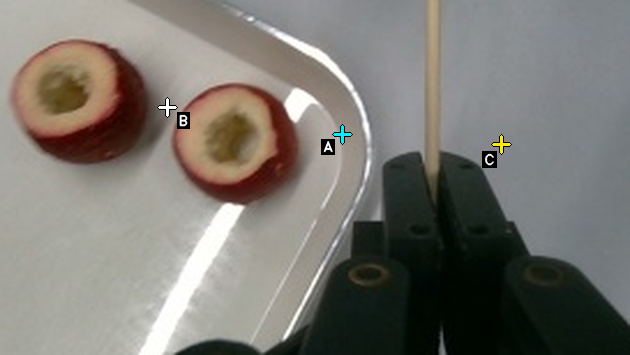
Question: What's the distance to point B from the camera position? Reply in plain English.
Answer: Close to 149 mm.

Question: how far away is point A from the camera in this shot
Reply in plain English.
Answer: The depth is 143 mm.

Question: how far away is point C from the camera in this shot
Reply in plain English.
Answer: That's 143 mm.

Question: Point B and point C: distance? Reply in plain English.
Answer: Just about 98 mm.

